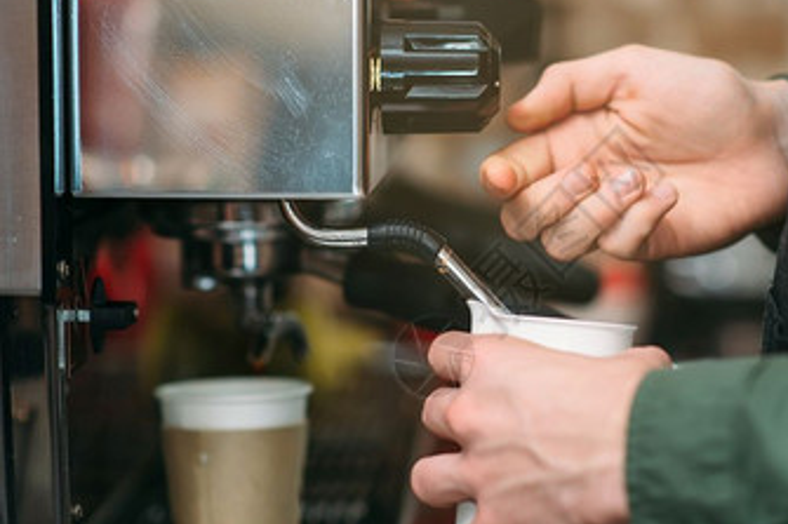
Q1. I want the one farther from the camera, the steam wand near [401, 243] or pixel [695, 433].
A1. The steam wand near [401, 243]

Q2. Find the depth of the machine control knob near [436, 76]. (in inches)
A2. 39.1 in

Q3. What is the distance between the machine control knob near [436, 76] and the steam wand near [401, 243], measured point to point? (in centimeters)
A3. 8.8 cm

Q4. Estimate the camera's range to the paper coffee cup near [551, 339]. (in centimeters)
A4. 97.0 cm

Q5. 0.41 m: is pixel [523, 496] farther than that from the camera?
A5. Yes

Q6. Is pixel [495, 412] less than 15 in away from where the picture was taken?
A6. No

